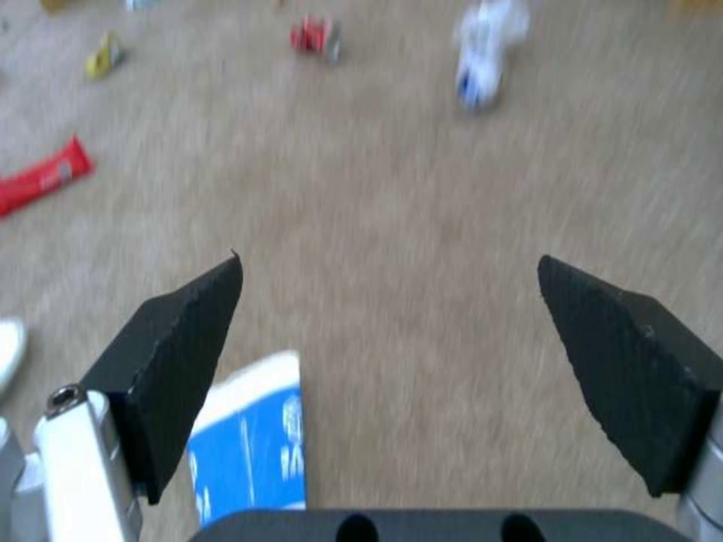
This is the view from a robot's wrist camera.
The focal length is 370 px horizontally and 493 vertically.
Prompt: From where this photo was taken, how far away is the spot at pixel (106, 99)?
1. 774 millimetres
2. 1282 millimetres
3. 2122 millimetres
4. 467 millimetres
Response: 1

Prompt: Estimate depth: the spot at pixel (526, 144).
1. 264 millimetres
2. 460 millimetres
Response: 2

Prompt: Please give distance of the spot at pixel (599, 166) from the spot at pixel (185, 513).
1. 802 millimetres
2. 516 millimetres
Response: 2

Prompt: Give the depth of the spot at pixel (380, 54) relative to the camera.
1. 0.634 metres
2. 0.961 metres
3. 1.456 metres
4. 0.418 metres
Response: 1

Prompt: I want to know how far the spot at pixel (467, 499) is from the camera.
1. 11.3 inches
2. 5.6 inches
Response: 1

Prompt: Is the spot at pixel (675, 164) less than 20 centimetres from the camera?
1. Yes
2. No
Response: 2

